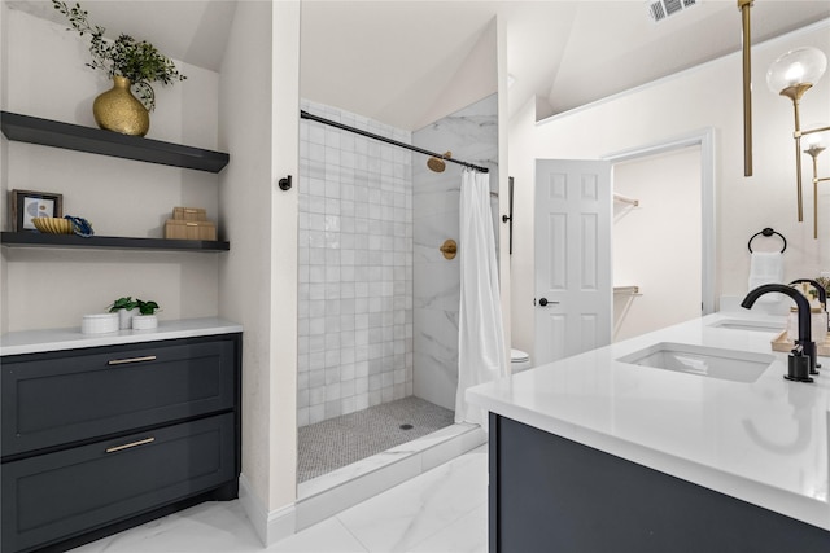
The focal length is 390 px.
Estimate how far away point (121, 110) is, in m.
1.829
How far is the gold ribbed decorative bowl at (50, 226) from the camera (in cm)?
168.0
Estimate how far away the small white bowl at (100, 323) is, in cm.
166.8
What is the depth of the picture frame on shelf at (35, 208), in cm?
175.0
